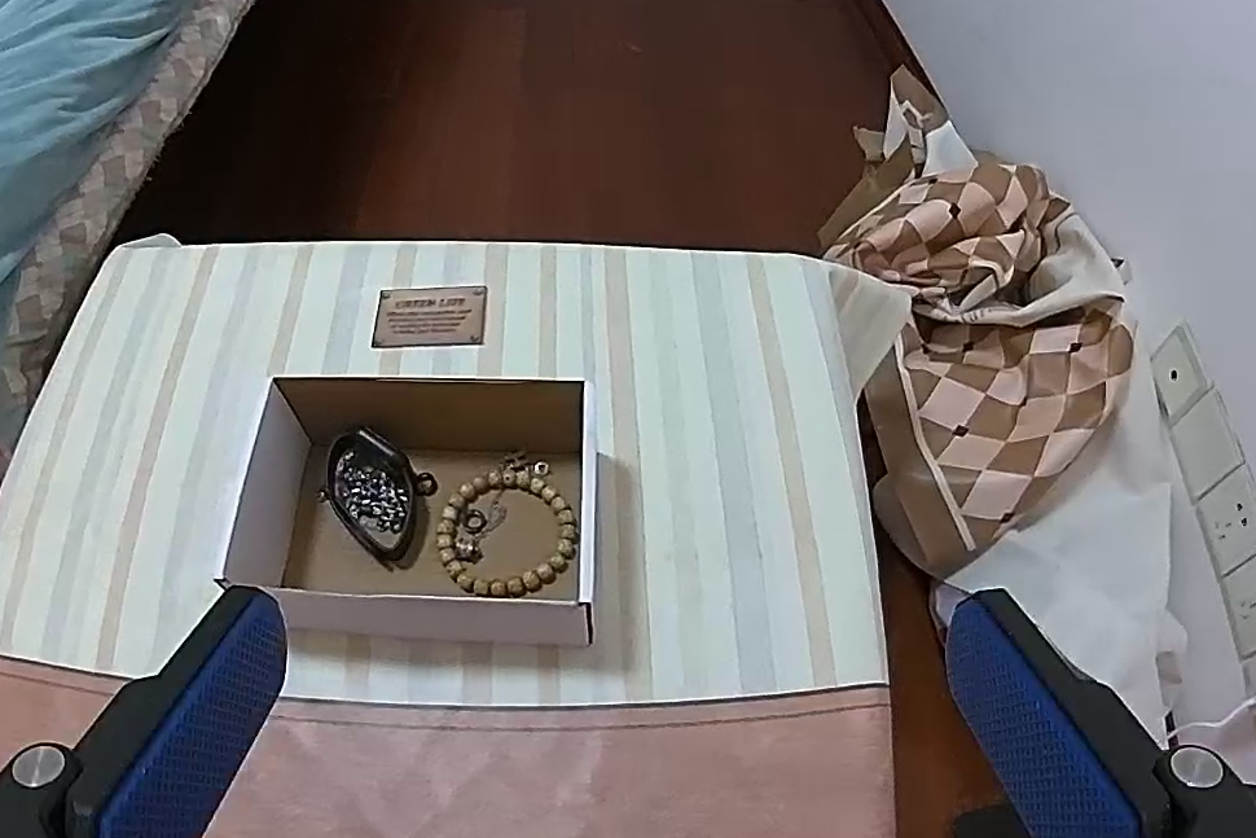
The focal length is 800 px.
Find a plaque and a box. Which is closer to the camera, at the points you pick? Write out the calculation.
Plaque: pixel (429, 315), depth ≈ 52.0 cm
Box: pixel (250, 482), depth ≈ 37.5 cm
Comparison: 37.5 < 52.0
Closer to the camera: box
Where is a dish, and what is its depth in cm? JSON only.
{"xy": [373, 495], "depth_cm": 42.5}
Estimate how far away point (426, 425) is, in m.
0.437
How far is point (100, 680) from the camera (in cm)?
36.6
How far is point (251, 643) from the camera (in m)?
0.096
